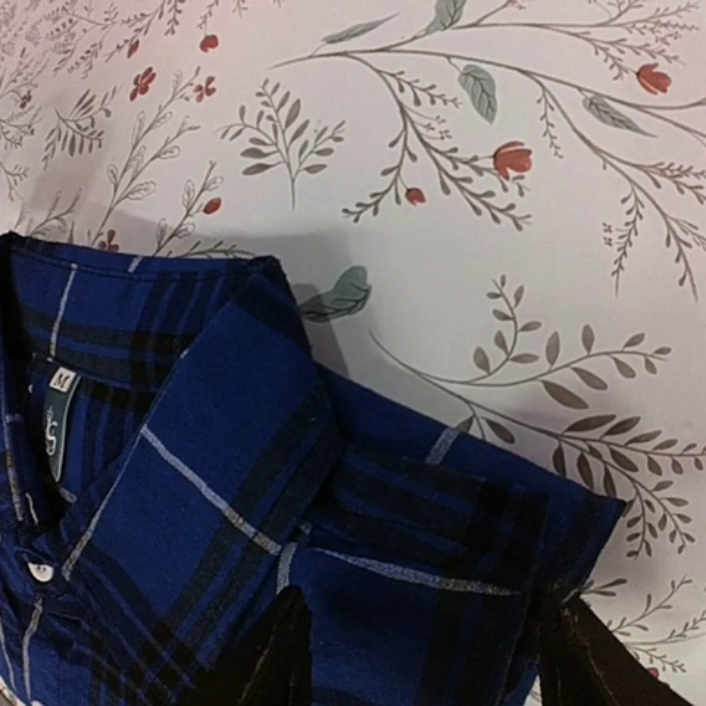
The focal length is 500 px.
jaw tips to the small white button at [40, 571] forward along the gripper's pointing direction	1.8 cm
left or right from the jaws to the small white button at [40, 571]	left
